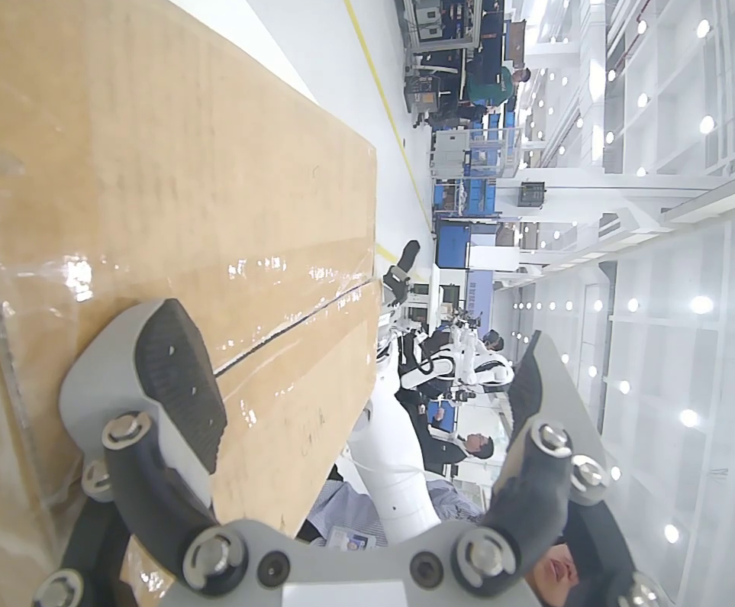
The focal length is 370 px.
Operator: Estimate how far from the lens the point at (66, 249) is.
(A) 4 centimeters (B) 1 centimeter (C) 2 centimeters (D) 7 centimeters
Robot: D
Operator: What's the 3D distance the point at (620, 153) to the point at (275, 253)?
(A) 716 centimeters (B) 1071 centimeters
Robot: A
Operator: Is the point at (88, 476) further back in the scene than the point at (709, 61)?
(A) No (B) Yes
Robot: A
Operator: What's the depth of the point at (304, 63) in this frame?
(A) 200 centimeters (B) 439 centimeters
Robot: A
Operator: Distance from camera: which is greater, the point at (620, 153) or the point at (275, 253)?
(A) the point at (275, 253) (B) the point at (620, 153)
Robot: B
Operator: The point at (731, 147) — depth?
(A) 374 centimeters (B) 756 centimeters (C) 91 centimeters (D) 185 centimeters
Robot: A
